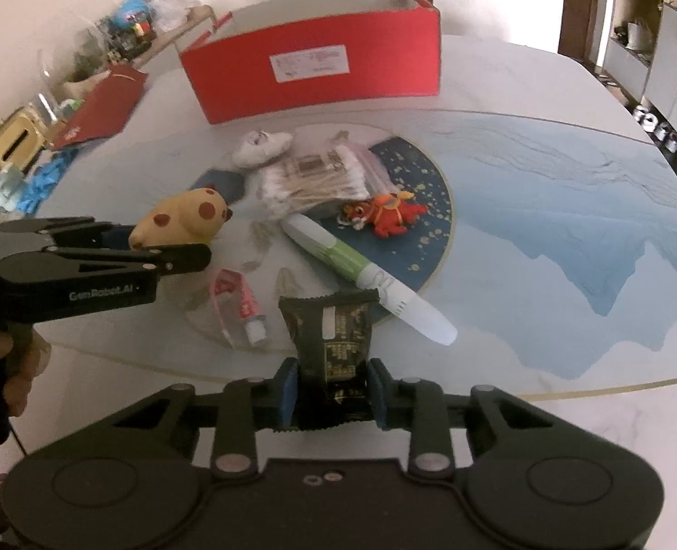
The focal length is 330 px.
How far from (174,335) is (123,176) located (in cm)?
26.9

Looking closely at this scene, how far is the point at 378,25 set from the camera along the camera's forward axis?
0.862 feet

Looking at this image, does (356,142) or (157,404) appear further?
(356,142)

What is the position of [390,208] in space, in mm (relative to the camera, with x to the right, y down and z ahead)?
(36, -46, 229)

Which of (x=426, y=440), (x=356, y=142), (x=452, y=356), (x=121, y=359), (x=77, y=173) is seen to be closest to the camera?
(x=426, y=440)

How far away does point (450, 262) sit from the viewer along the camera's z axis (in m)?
0.22

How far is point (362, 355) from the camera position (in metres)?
0.13

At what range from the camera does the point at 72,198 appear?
36.3 cm

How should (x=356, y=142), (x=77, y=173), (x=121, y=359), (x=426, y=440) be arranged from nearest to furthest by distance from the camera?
1. (x=426, y=440)
2. (x=121, y=359)
3. (x=356, y=142)
4. (x=77, y=173)

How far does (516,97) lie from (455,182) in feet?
0.64

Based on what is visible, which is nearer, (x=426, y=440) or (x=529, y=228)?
(x=426, y=440)

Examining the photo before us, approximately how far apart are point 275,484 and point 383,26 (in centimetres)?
35.8

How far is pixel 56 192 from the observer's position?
1.289ft

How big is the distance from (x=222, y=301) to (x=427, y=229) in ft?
0.48

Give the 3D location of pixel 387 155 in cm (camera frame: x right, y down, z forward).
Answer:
(4.3, -10.6, 28.4)

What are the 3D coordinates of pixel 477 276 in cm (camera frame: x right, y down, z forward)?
(9.0, 0.1, 20.7)

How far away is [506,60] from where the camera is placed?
383mm

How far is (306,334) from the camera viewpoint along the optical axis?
13.3 cm

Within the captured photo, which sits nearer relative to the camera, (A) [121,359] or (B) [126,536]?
(B) [126,536]

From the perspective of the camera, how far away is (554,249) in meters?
0.21

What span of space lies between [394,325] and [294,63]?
0.29 metres

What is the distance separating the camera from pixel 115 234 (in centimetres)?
19.9

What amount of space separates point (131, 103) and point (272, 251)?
517 millimetres
